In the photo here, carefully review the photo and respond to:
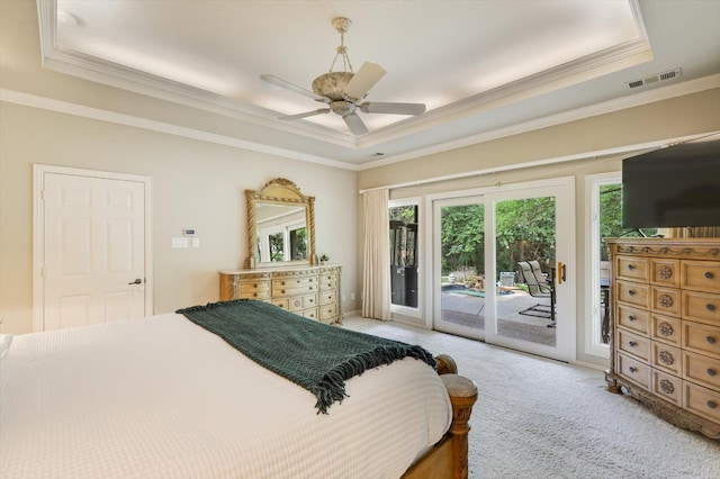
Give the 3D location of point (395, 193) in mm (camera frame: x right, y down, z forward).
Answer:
(599, -770, 5469)

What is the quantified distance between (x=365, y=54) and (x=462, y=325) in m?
3.69

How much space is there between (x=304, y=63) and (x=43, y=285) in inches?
130

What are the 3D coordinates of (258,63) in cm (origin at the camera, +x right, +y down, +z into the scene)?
(-94, -163, 300)

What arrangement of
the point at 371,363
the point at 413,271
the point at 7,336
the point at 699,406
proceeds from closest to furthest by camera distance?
the point at 371,363 < the point at 7,336 < the point at 699,406 < the point at 413,271

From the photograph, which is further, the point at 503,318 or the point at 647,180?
the point at 503,318

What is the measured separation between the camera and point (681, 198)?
8.13 feet

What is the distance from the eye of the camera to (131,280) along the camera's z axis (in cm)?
362

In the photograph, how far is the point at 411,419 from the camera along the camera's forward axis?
4.40 ft

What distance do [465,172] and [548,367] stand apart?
2.53 metres

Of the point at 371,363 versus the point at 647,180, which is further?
the point at 647,180

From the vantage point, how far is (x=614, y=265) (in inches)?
115

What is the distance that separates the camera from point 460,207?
15.3ft

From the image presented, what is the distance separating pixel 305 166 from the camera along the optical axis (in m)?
5.25

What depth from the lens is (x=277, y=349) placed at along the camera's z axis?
5.56ft

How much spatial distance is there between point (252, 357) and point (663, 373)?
2999 millimetres

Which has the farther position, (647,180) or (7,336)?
(647,180)

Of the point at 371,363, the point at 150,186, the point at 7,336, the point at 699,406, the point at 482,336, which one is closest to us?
the point at 371,363

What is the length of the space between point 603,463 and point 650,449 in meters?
0.43

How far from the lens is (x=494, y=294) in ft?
14.0

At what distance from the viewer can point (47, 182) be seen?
3170 millimetres

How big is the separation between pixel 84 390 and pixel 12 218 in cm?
288

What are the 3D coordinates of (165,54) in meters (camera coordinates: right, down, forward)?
(-1.73, -1.65, 2.89)
